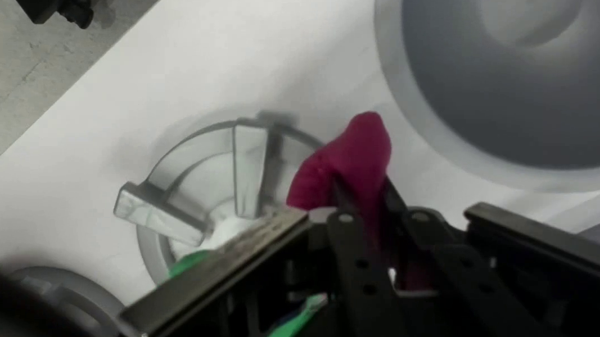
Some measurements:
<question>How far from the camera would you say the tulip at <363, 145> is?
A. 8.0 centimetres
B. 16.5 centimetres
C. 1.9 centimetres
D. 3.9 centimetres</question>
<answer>B. 16.5 centimetres</answer>
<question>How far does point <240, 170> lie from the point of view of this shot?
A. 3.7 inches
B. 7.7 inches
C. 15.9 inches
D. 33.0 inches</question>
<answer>B. 7.7 inches</answer>
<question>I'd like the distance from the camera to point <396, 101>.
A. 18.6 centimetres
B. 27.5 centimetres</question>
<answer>A. 18.6 centimetres</answer>
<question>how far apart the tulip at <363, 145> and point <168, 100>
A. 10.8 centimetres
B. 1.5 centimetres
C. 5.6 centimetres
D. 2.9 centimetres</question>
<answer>A. 10.8 centimetres</answer>
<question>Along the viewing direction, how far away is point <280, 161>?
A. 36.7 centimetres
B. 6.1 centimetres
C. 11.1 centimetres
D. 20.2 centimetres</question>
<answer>D. 20.2 centimetres</answer>
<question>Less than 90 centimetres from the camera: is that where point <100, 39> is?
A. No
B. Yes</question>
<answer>B. Yes</answer>
